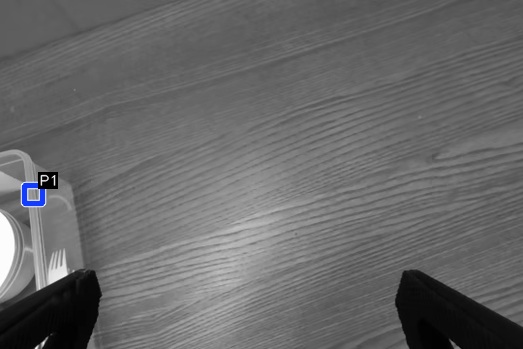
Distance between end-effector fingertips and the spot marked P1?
31.2cm
